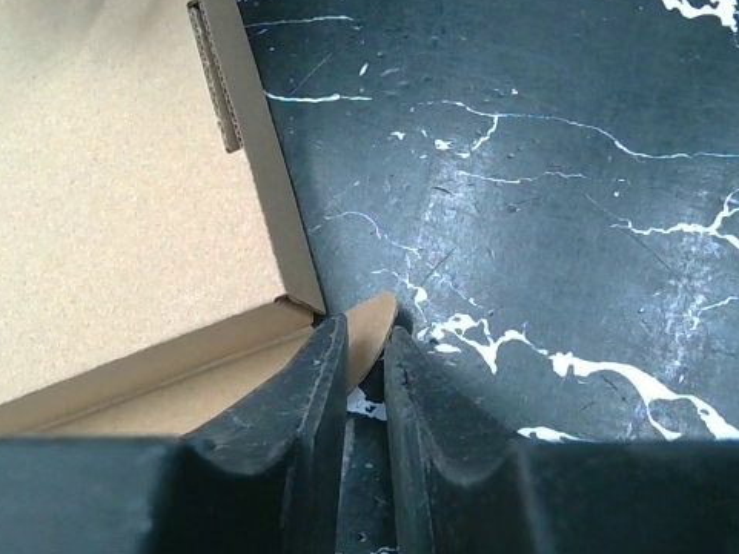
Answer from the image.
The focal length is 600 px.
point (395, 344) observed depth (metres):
0.128
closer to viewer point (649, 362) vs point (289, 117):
point (649, 362)
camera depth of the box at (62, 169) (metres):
0.162
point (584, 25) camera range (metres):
0.172
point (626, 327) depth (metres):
0.152
